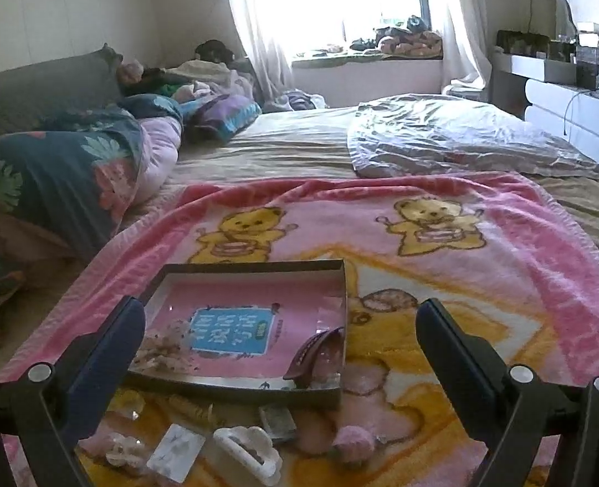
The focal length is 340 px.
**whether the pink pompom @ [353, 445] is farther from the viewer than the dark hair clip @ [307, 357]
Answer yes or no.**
No.

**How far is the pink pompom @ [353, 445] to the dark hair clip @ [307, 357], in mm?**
122 mm

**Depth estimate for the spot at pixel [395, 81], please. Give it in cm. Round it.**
253 cm.

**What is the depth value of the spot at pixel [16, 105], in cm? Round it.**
107 cm from the camera.

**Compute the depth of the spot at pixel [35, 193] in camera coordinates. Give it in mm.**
Approximately 480 mm.

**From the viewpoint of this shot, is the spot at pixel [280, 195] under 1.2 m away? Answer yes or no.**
Yes.

